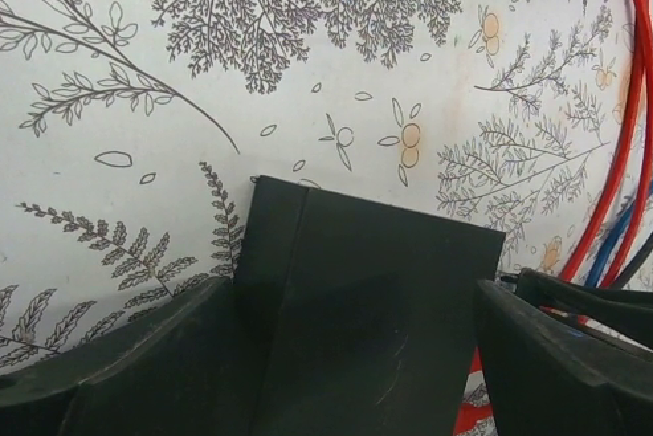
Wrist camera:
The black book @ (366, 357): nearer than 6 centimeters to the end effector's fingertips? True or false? true
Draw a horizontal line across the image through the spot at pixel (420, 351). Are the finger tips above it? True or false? true
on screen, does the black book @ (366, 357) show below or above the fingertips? below
